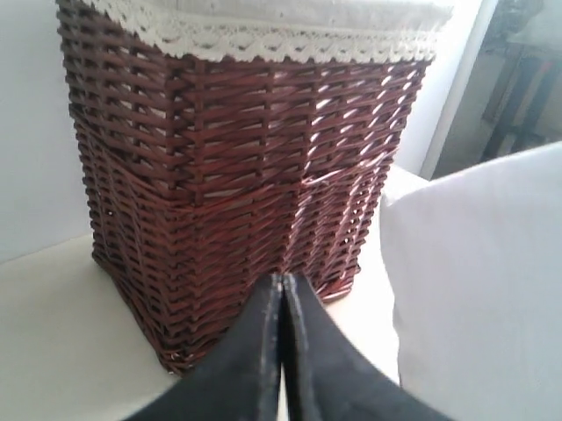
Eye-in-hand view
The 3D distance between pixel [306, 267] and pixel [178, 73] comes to 27 cm.
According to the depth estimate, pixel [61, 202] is 55 cm from the camera.
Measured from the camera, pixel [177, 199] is 33 cm away.
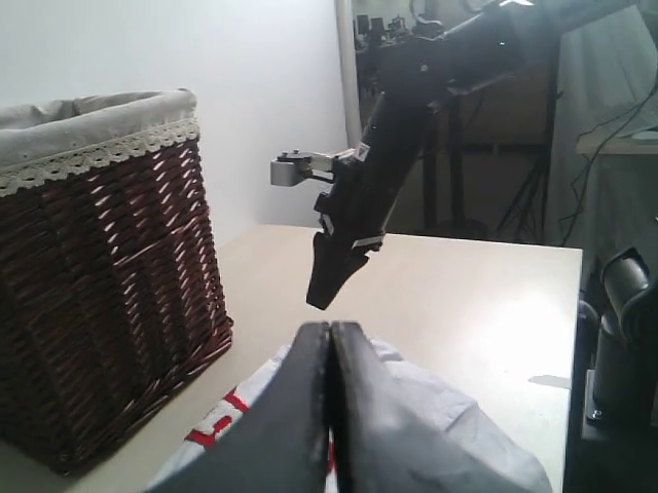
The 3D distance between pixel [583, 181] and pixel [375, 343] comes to 193 cm.
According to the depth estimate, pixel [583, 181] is 222 cm from the camera.
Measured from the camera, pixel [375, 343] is 64 cm away.
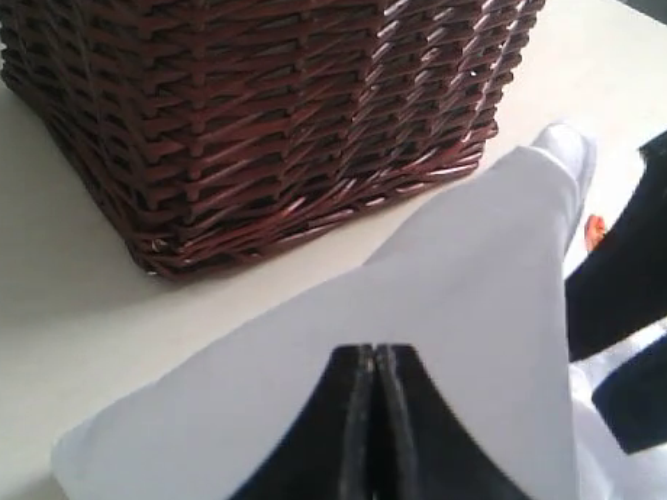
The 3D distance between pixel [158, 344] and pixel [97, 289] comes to 5 cm.
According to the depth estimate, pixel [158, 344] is 37 cm from the camera.
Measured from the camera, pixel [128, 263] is 40 cm away.
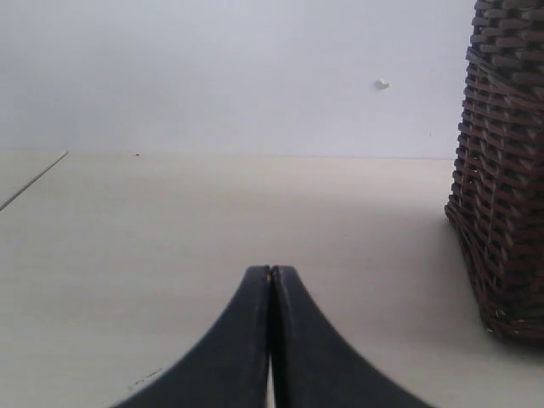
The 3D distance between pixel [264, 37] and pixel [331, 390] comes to 60 cm.
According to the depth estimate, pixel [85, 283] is 42 cm from the camera.
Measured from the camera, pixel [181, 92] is 66 cm away.
